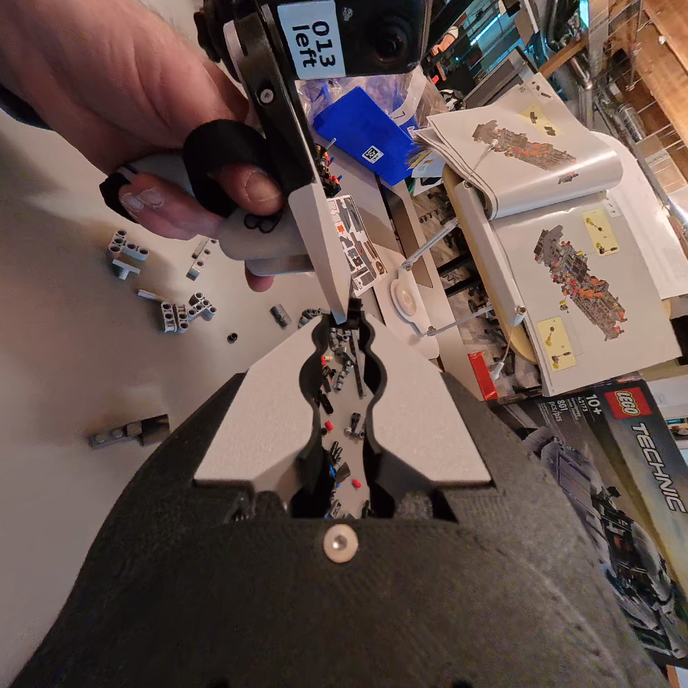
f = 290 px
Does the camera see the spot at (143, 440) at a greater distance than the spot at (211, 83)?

yes

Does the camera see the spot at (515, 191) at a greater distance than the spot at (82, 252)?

yes

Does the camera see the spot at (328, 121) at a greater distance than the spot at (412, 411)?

yes

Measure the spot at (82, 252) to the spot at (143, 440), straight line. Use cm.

around 13.8 centimeters

